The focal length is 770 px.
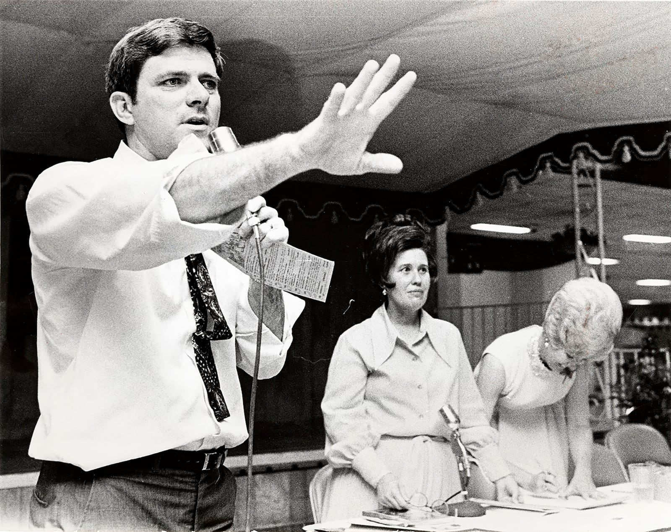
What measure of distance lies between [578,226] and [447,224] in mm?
438

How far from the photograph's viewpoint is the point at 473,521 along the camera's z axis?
1.84 metres

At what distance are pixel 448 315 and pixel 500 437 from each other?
405 millimetres

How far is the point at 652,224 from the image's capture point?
236cm

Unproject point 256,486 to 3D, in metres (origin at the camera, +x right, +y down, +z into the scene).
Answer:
(-0.20, 0.55, 1.93)

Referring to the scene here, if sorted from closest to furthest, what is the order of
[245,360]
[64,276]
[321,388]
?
[64,276] < [245,360] < [321,388]

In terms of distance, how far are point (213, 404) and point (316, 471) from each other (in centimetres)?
66

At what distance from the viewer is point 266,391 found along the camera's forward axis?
6.32 feet

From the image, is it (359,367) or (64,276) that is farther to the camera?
(359,367)

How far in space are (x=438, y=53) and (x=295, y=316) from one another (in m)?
0.84

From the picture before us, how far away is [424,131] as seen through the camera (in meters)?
2.11

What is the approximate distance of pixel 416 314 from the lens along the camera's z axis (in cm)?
209

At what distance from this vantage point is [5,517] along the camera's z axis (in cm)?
171

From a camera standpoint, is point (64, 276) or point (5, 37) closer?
point (64, 276)

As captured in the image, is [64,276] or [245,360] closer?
[64,276]

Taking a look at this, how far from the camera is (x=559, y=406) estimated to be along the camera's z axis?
89.7 inches

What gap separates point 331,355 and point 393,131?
609mm

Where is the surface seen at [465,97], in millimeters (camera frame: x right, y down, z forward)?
(367, -474, 2176)

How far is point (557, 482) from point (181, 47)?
5.16ft

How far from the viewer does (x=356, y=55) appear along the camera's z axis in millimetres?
1985

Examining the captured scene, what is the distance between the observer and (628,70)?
2260 mm

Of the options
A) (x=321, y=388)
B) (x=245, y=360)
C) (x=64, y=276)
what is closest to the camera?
(x=64, y=276)

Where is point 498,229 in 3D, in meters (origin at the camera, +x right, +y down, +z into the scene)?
(0.48, -0.11, 2.25)
